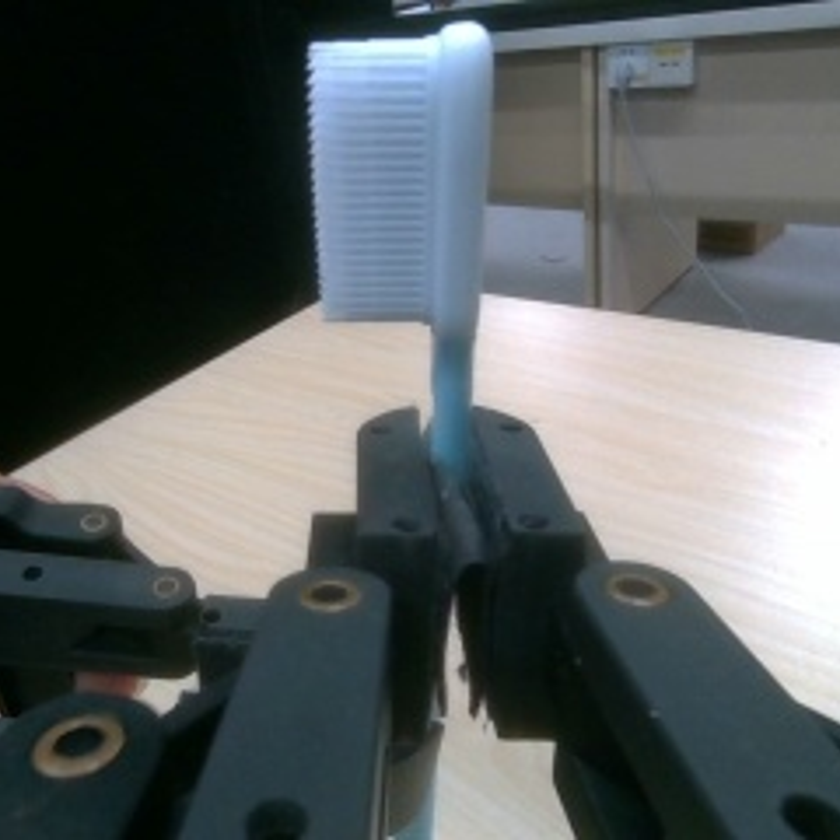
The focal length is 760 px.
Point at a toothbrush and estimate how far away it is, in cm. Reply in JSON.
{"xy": [400, 89], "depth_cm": 7.9}
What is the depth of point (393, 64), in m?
0.079
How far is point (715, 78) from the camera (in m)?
1.415
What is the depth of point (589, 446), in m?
0.406
